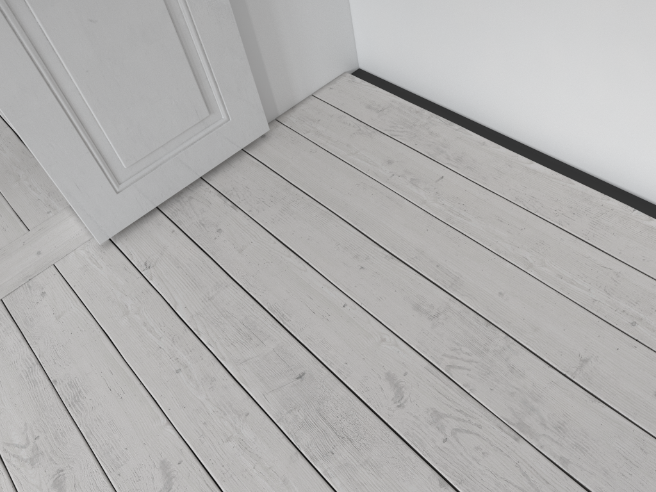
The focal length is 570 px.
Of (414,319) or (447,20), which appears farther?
(447,20)

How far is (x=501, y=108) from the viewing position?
1.73 meters

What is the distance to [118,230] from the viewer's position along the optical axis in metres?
1.73

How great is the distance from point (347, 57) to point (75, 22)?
102 cm

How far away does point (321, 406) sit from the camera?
4.20 ft

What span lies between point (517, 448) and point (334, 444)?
0.38 meters

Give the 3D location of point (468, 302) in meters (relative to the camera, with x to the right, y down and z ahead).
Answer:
(0.34, 0.14, 1.39)

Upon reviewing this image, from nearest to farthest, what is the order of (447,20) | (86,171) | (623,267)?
(623,267) → (86,171) → (447,20)

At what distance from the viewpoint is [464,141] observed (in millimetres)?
1769

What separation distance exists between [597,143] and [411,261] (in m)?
0.60

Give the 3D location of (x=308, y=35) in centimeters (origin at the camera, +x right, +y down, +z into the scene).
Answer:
(-7, -71, 193)

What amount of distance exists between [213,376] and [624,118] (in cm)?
121

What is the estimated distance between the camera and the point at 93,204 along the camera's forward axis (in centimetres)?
163

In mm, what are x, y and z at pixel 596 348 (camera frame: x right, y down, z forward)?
(595, 232, 1257)

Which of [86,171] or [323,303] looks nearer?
[323,303]

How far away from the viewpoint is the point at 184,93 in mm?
1646

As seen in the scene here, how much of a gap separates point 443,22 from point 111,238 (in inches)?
47.4

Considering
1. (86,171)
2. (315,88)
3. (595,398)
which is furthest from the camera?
(315,88)

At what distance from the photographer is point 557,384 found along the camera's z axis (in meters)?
1.22

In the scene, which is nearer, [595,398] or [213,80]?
[595,398]

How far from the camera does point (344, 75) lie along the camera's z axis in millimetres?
2112

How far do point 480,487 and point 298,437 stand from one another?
39 cm

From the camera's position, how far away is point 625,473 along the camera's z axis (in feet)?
3.57
